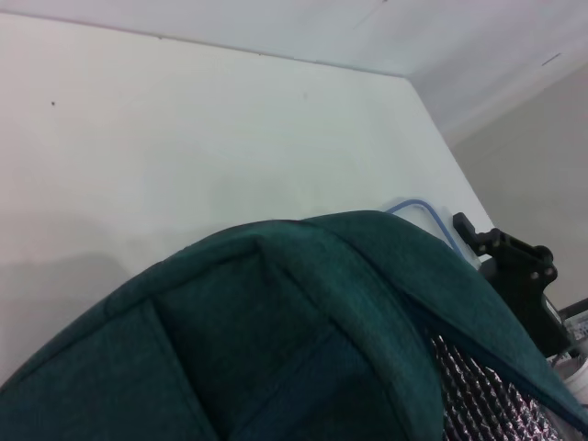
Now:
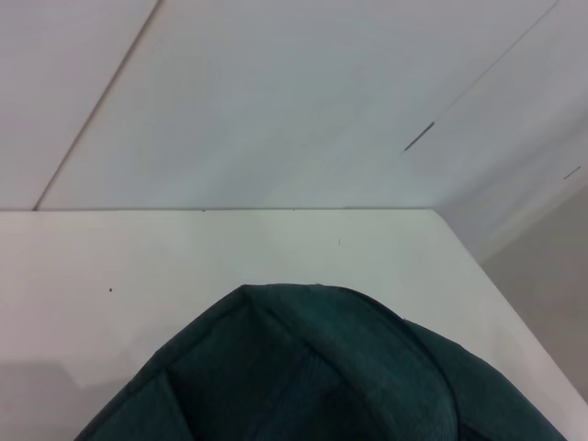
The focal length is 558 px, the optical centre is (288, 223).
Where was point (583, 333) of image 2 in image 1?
[533, 221]
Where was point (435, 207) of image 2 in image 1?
[408, 76]
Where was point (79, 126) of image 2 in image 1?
out of view
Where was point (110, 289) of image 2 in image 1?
[55, 103]
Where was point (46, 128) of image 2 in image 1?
out of view
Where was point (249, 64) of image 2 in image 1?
out of view
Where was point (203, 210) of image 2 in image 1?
[161, 39]
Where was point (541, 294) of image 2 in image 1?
[500, 182]
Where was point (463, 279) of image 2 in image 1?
[425, 150]
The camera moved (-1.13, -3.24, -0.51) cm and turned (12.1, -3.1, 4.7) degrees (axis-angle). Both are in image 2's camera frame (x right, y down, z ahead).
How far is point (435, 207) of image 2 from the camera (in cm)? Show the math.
In image 1: (408, 76)
Lens distortion: small
Without the rotation = (408, 76) rotated by (-12.1, 3.1, -4.7) degrees = (428, 186)
Disparity in y = 186 - 207 = -21 px
Pixels from centre = 186 - 223 = -37 px
Depth = (focal length * move down - pixels from centre * move ahead) / disparity = (558 * (-3.24) - (-37) * (-0.51)) / (-21) = (-1807.92 - 18.87) / (-21) = -1826.79 / (-21) = 87.0 cm
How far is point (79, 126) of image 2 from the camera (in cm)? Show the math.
In image 1: out of view, so can't triangulate
Depth ≈ 33.5 cm
